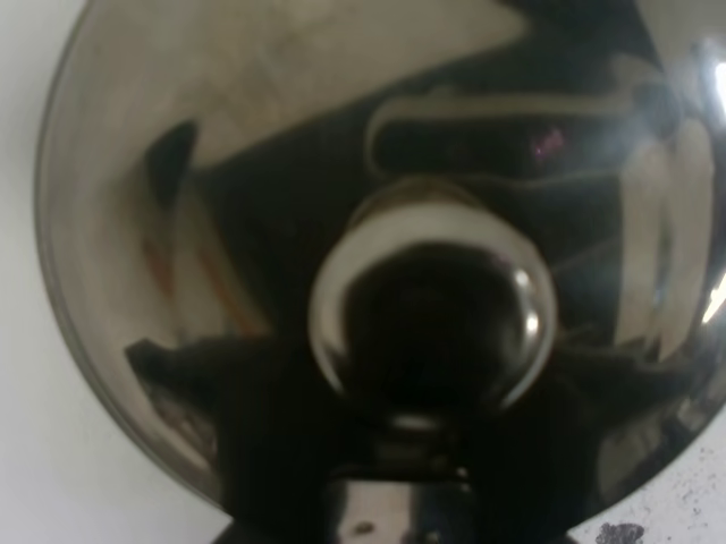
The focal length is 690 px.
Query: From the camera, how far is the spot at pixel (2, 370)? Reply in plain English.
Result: Along the camera's viewing axis, the spot at pixel (2, 370) is 18.9 centimeters out.
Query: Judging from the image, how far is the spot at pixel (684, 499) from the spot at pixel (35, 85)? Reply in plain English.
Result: The actual distance between the spot at pixel (684, 499) and the spot at pixel (35, 85) is close to 20.0 centimeters.
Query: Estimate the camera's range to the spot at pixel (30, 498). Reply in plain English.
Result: From the lens, the spot at pixel (30, 498) is about 19.4 centimeters away.
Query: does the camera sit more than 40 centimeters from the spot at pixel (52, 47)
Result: no
